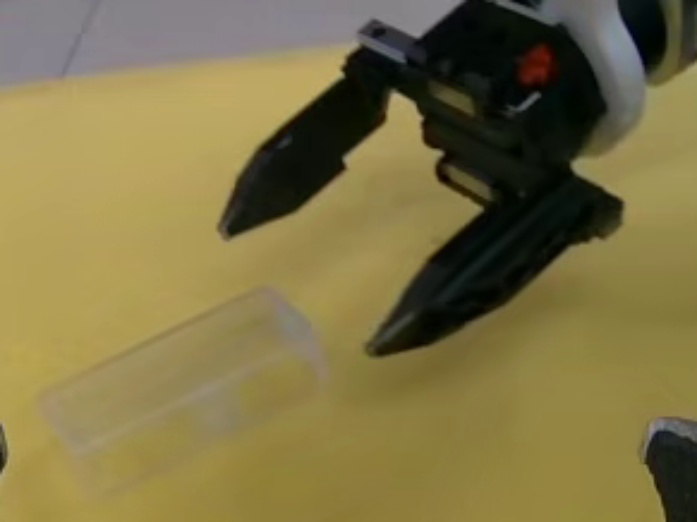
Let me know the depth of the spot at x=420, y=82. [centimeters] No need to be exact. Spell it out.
thirty-one centimetres
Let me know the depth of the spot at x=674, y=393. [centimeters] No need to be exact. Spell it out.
thirty centimetres
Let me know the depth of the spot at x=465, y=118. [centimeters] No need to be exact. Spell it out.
thirty centimetres
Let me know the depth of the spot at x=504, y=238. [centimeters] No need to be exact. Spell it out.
thirty centimetres
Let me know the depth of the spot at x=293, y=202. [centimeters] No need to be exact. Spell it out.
thirty-three centimetres
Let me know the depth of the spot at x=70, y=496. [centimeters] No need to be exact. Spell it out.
twenty-nine centimetres
